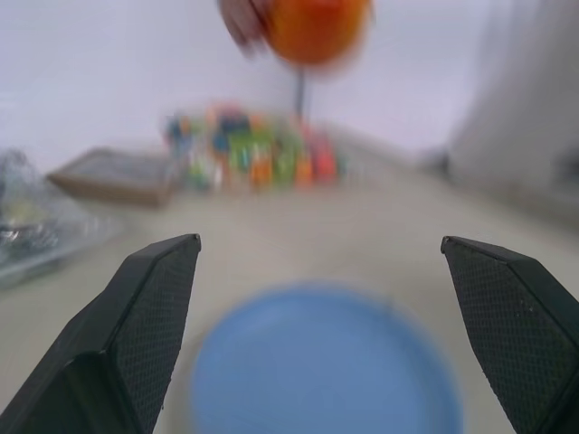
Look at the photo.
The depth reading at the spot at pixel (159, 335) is 0.073 m.
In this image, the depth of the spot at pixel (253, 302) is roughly 0.329 m.
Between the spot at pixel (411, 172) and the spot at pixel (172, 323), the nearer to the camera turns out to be the spot at pixel (172, 323).
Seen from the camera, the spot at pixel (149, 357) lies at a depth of 0.069 m.
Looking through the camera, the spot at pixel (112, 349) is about 0.057 m away.
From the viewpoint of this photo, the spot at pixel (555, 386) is 0.060 m away.
